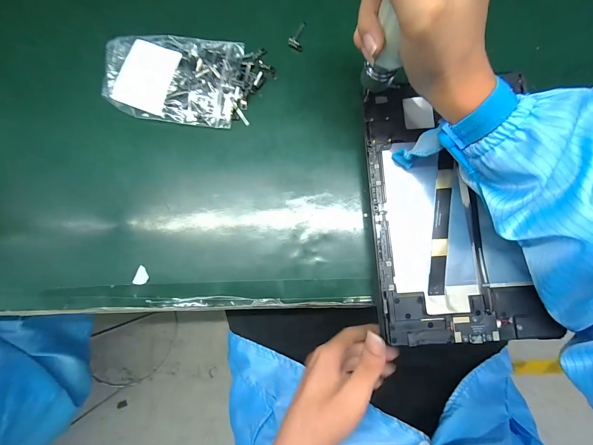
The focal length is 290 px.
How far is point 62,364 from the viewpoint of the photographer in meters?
0.53

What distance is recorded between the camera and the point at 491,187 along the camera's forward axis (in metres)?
0.23

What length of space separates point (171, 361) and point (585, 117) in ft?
3.73

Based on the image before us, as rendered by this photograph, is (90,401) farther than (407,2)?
Yes

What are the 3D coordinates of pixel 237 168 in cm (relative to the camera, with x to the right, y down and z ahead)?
(-6.2, -5.7, 30.6)

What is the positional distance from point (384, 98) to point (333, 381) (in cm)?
26.8

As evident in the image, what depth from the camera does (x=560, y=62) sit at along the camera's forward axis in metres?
0.65

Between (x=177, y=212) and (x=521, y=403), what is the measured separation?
571 millimetres

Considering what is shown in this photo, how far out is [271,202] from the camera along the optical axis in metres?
0.30

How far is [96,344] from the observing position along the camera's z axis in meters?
0.89

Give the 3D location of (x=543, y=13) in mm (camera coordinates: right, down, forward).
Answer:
(551, -466, 652)

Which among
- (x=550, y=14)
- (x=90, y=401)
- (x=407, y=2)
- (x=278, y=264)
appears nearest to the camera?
(x=407, y=2)

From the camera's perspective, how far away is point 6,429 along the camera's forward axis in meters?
0.45

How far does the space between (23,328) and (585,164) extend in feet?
2.32

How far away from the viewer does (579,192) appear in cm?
18.1

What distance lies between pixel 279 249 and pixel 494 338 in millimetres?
202

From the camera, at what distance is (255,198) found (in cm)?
30.2

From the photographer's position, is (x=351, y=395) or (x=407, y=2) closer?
(x=407, y=2)

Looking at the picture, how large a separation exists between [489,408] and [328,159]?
37.6cm

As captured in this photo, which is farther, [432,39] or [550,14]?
[550,14]

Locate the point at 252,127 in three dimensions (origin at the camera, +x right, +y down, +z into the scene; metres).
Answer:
(-0.047, -0.101, 0.310)

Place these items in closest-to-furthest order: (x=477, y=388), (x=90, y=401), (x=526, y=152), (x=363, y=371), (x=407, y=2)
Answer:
1. (x=407, y=2)
2. (x=526, y=152)
3. (x=363, y=371)
4. (x=477, y=388)
5. (x=90, y=401)

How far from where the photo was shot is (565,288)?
22.0cm
